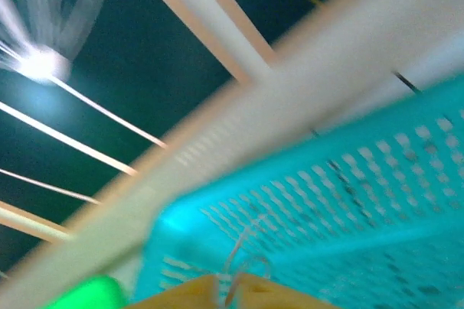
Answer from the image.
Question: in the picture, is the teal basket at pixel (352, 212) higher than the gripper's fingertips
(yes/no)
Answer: Yes.

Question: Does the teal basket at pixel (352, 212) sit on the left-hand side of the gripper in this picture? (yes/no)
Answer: No

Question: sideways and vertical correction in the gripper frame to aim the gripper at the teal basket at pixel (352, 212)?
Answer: It's 98 mm right and 50 mm down in the gripper's frame.

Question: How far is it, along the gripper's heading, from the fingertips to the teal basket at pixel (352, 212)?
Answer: Around 123 mm to go.

